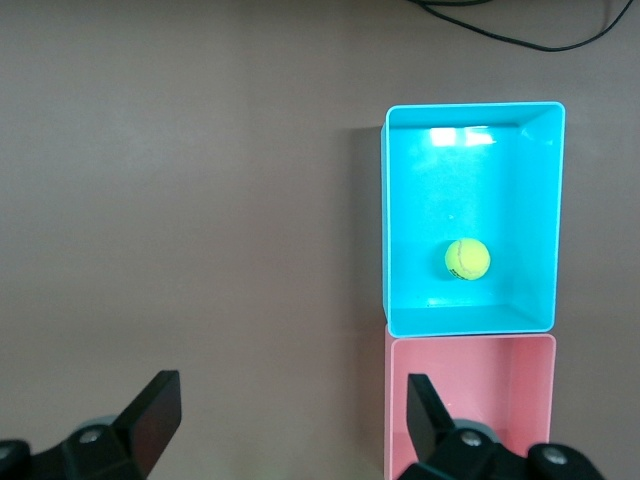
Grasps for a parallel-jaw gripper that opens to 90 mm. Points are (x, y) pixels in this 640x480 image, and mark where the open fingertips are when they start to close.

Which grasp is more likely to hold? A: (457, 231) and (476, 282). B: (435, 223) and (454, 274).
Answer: A

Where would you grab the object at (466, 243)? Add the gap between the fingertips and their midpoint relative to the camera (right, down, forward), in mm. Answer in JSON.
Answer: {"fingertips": [[453, 282], [477, 234]], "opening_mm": 86, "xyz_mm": [228, 27, 619]}

